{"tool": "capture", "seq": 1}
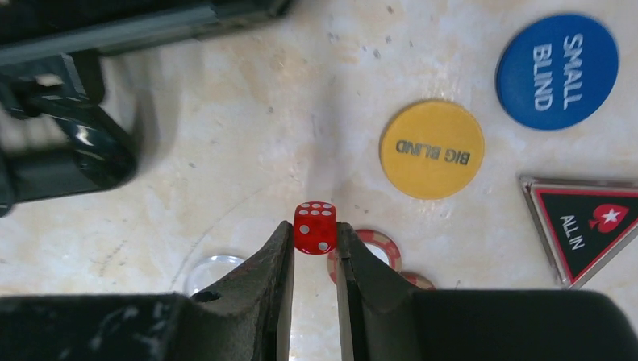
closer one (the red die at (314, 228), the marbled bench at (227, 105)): red die
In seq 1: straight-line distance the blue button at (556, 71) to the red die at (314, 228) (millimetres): 123
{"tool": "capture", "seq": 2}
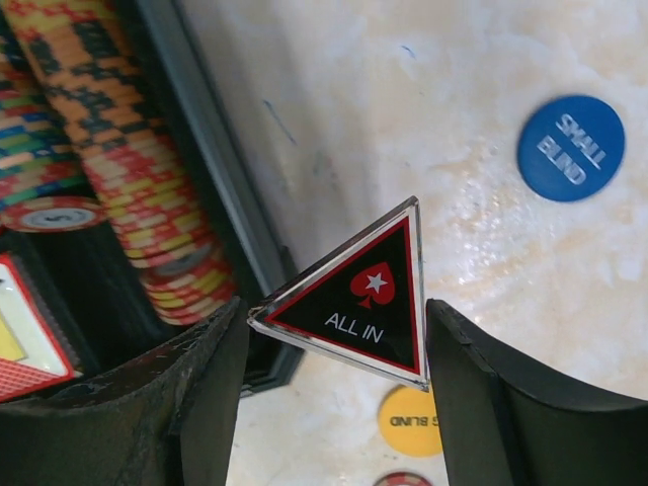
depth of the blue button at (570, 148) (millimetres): 194
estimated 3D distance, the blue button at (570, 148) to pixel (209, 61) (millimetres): 170
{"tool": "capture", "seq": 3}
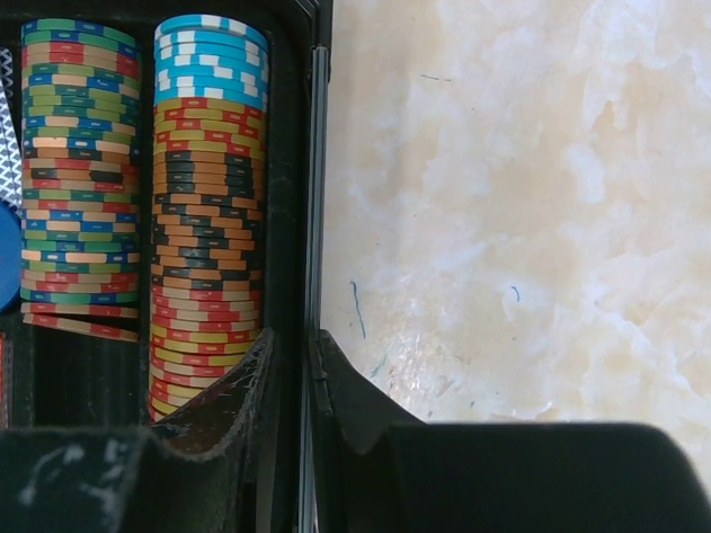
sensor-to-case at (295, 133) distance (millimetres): 164
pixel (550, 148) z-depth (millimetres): 210
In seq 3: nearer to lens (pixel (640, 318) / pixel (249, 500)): pixel (249, 500)
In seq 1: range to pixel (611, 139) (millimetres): 156
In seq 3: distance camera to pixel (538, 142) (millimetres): 209
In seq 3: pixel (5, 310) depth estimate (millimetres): 168
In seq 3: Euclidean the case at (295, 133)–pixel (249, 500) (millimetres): 125
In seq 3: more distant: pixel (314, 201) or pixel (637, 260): pixel (637, 260)
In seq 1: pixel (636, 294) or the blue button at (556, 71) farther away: pixel (636, 294)
